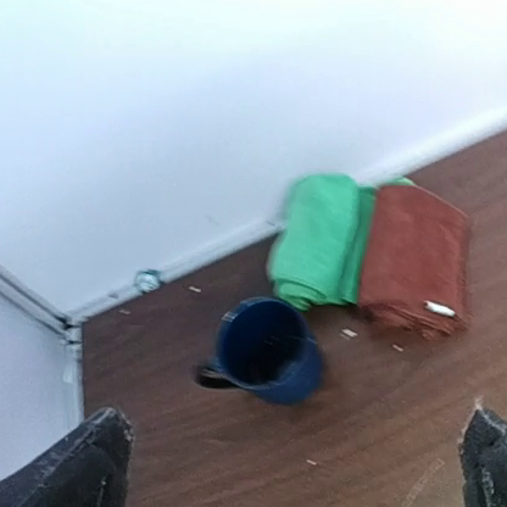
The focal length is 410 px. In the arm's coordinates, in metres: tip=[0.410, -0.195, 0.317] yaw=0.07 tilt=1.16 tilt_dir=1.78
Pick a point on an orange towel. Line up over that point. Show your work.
Orange towel: pixel (418, 238)
Going straight down, the gripper lands at: (390, 495)
Gap right in the image ~ 0.061 m
Gap up in the image ~ 0.235 m
Image right, in the arm's axes = (cos(yaw), sin(yaw)) = (cos(0.07), sin(0.07)) = (0.998, 0.070)
Image up, in the arm's axes = (-sin(yaw), cos(yaw)) = (-0.070, 0.998)
Move = gap right * image right + gap up * image up = 0.061 * (0.998, 0.070) + 0.235 * (-0.070, 0.998) = (0.044, 0.239) m
New position = tip + move = (0.410, -0.195) + (0.044, 0.239) = (0.454, 0.044) m
Length of the move = sqrt(0.044**2 + 0.239**2) = 0.243 m
Lined up to begin with (within 0.02 m)? 0.243 >= 0.02, so no
